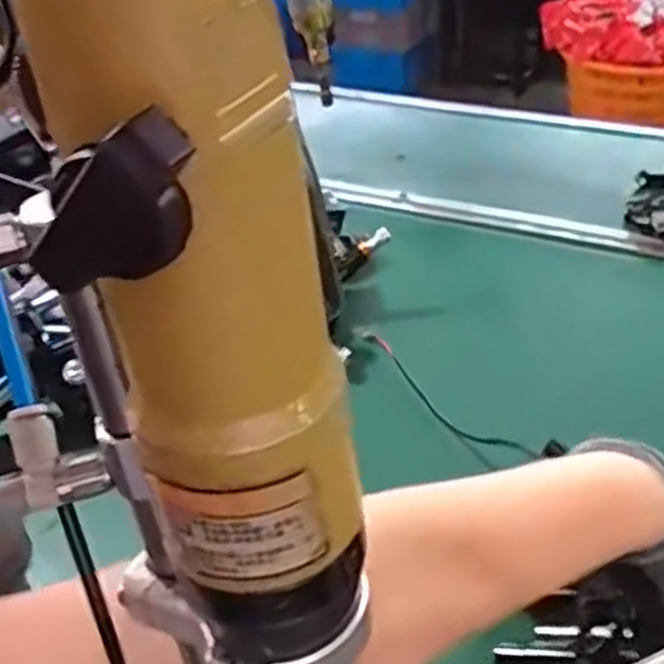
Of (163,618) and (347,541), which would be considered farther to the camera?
(163,618)

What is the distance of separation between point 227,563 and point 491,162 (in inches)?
34.47

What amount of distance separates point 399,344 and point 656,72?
5.929 ft

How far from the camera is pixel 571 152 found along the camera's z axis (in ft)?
3.084

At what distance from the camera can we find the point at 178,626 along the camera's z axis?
0.198m

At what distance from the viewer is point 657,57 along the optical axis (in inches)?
86.23

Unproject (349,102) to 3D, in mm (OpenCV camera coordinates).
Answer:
(24, -298, 1095)

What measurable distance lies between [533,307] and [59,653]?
1.880 feet

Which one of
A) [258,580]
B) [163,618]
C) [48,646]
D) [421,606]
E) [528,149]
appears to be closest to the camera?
[258,580]

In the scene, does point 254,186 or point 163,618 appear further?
point 163,618

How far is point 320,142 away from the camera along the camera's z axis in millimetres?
1006

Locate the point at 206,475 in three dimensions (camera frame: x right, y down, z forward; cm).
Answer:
(-2.1, 2.5, 14.7)

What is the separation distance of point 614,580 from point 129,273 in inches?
14.32

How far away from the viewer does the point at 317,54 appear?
2.765 ft

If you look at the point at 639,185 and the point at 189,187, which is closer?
the point at 189,187

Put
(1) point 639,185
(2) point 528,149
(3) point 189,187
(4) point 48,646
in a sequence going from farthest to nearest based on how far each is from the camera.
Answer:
(2) point 528,149, (1) point 639,185, (4) point 48,646, (3) point 189,187

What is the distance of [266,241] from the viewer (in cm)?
13.5

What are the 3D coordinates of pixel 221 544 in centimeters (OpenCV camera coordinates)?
(-2.0, 3.9, 15.6)

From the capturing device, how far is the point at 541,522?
0.317 meters

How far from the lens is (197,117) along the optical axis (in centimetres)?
12.0

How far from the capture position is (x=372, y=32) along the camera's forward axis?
9.215 feet

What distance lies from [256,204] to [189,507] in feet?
0.188

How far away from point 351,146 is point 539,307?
366 millimetres
